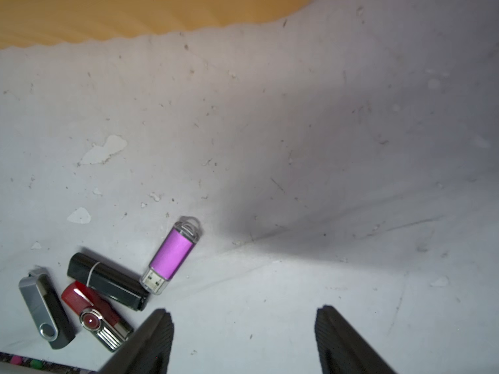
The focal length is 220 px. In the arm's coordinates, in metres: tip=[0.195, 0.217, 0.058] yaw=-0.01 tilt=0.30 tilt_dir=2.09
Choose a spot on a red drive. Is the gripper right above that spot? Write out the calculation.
Red drive: pixel (99, 318)
Going straight down, the gripper lands at: (254, 262)
Error right in the image: about -0.110 m
Error up in the image: about -0.044 m
Image right, in the arm's axes = (cos(yaw), sin(yaw)) = (cos(-0.01), sin(-0.01)) = (1.000, -0.010)
Image up, in the arm's axes = (-sin(yaw), cos(yaw)) = (0.010, 1.000)
Move = error right * image right + error up * image up = -0.110 * (1.000, -0.010) + (-0.044) * (0.010, 1.000) = (-0.110, -0.043) m
Target = tip + move = (0.195, 0.217) + (-0.110, -0.043) = (0.085, 0.174) m
Length of the move = sqrt((-0.110)^2 + (-0.043)^2) = 0.118 m
Lined up (within 0.02 m)? 0.118 >= 0.02, so no
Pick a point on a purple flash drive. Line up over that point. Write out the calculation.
Purple flash drive: pixel (182, 237)
Going straight down, the gripper lands at: (254, 262)
Error right in the image: about -0.045 m
Error up in the image: about 0.016 m
Image right, in the arm's axes = (cos(yaw), sin(yaw)) = (cos(-0.01), sin(-0.01)) = (1.000, -0.010)
Image up, in the arm's axes = (-sin(yaw), cos(yaw)) = (0.010, 1.000)
Move = error right * image right + error up * image up = -0.045 * (1.000, -0.010) + 0.016 * (0.010, 1.000) = (-0.045, 0.016) m
Target = tip + move = (0.195, 0.217) + (-0.045, 0.016) = (0.150, 0.233) m
Length of the move = sqrt((-0.045)^2 + 0.016^2) = 0.048 m
Lined up before the move (within 0.02 m)? 0.048 >= 0.02, so no
